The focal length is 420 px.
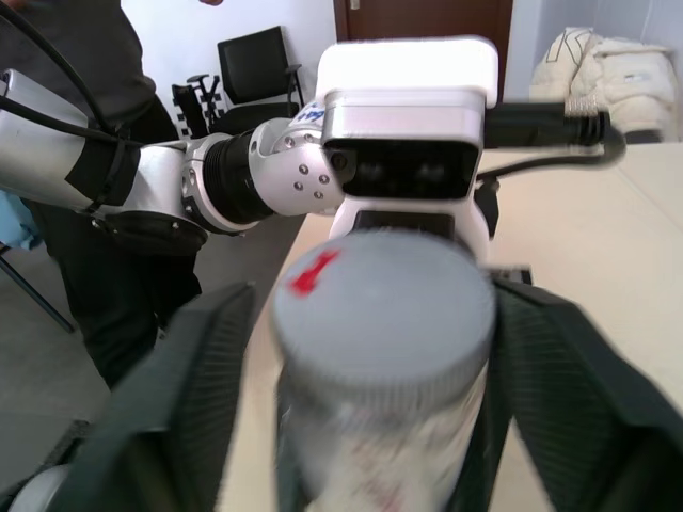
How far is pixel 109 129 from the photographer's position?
0.27 meters

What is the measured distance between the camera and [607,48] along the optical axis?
3.404 feet

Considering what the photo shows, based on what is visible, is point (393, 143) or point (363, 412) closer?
point (363, 412)

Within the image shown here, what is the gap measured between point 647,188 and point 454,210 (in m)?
0.48

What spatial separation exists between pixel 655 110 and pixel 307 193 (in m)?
1.05

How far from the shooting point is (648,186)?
0.48 m

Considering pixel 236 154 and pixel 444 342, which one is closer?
pixel 444 342

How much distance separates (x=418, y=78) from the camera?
0.10 metres

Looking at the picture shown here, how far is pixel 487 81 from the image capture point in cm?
9.7

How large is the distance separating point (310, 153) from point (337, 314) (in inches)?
5.78

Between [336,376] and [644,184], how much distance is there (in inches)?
22.14

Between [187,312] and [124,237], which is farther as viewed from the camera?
[124,237]

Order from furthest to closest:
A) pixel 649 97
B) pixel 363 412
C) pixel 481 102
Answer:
pixel 649 97, pixel 481 102, pixel 363 412

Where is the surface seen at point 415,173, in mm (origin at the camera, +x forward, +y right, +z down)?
(113, 22, -22)

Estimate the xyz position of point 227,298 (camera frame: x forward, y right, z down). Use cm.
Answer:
(8.3, -2.1, 0.9)

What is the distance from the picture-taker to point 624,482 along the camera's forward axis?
66mm

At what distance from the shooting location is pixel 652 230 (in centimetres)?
41.4

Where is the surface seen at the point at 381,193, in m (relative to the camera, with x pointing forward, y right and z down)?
(0.126, 0.014, -0.018)

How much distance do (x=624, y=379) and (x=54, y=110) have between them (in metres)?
0.28

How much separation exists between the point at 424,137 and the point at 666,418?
69mm

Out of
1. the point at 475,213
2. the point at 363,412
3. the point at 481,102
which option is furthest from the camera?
the point at 475,213

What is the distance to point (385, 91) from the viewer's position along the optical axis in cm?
10.1

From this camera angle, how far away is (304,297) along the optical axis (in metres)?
0.09
